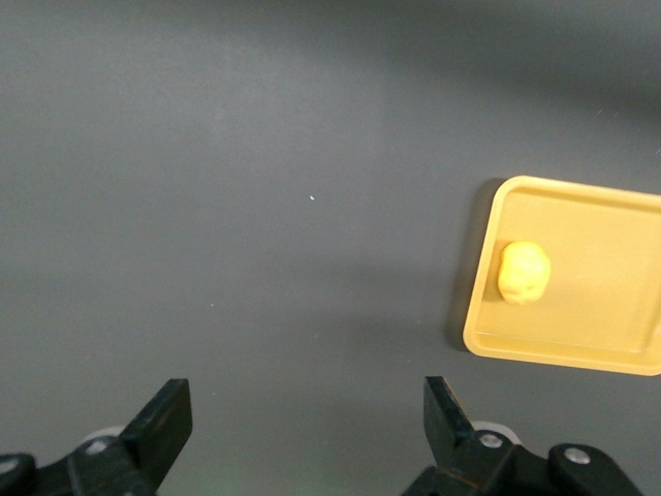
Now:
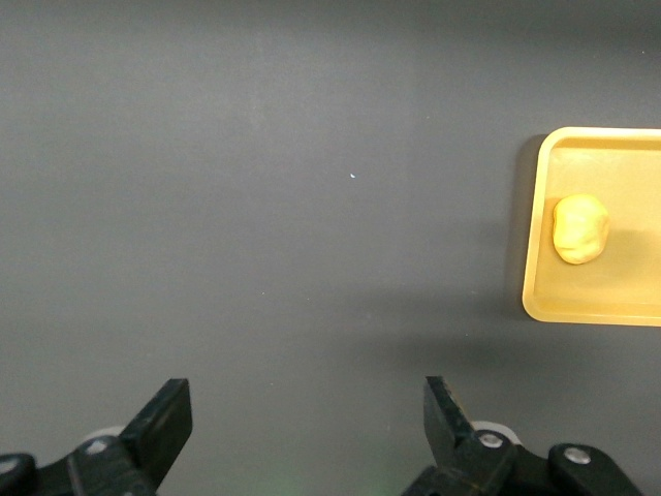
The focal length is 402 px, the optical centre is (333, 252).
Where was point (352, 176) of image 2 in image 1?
[312, 198]
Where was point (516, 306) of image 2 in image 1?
[457, 337]
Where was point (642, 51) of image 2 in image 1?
[598, 111]
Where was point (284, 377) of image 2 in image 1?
[226, 388]
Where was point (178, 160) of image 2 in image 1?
[132, 162]
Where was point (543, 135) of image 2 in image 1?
[500, 180]
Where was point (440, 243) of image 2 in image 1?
[392, 272]
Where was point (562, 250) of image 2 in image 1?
[505, 292]
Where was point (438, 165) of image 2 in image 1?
[397, 197]
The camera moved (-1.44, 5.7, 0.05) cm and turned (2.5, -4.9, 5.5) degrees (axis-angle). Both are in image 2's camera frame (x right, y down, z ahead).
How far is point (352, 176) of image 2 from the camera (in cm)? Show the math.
Match in image 1: (312, 198)
Lens distortion: small
Corrected for the turn = (312, 198) rotated by (-2.5, 4.9, -5.5) degrees = (342, 216)
Parallax in y = 216 − 176 = 40 px
Pixels from centre = 216 − 252 = -36 px
Depth = (focal length × move down − pixels from centre × move ahead) / parallax = (402 × 5.7 − (-36) × 0.05) / 40 = (2291.4 − (-1.8)) / 40 = 2293.2 / 40 = 57.3 cm
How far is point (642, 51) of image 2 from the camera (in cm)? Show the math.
Match in image 1: (598, 111)
Lens distortion: small
Corrected for the turn = (598, 111) rotated by (-2.5, 4.9, -5.5) degrees = (630, 95)
Parallax in y = 95 − 51 = 44 px
Pixels from centre = 95 − 252 = -157 px
Depth = (focal length × move down − pixels from centre × move ahead) / parallax = (402 × 5.7 − (-157) × 0.05) / 44 = (2291.4 − (-7.85)) / 44 = 2299.25 / 44 = 52.3 cm
